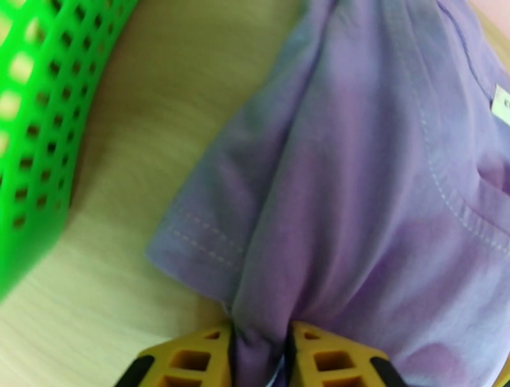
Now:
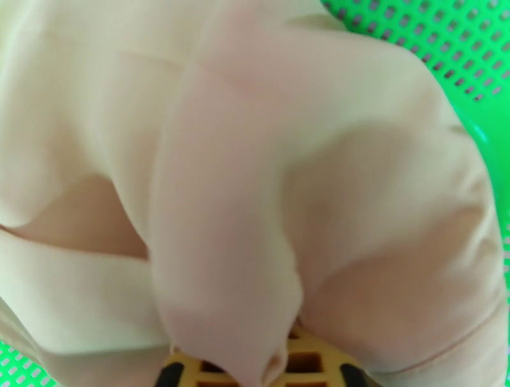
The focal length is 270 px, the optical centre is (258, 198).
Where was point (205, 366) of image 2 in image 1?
on the gripper
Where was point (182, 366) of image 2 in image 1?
on the gripper
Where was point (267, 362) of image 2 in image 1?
on the gripper
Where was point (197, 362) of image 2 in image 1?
on the gripper
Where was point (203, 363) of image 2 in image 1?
on the gripper
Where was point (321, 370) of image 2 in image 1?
on the gripper
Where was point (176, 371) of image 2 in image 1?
on the gripper
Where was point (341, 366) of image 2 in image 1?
on the gripper
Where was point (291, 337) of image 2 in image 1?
on the gripper
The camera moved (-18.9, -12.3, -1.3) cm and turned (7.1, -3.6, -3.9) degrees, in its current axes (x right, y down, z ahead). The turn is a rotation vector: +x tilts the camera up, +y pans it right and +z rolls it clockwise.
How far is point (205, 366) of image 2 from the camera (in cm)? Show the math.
In image 1: it moves with the camera, so can't triangulate
Depth by eye ≈ 6.2 cm
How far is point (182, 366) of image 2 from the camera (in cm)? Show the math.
In image 1: it moves with the camera, so can't triangulate
Depth by eye ≈ 5.9 cm
